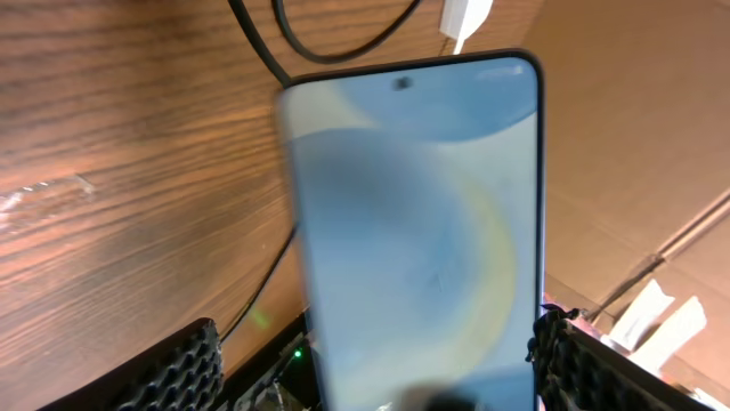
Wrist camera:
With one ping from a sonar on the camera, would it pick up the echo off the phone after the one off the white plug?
no
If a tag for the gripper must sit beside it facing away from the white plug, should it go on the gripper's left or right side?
left
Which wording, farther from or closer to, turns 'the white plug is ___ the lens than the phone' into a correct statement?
farther from
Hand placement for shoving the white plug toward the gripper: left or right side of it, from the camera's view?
right
